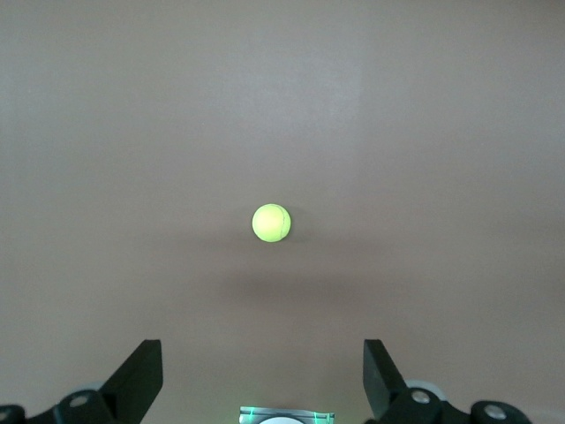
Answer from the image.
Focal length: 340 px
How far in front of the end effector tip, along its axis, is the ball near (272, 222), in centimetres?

The ball near (272, 222) is 40.8 centimetres ahead.

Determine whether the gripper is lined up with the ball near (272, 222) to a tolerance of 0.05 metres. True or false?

true

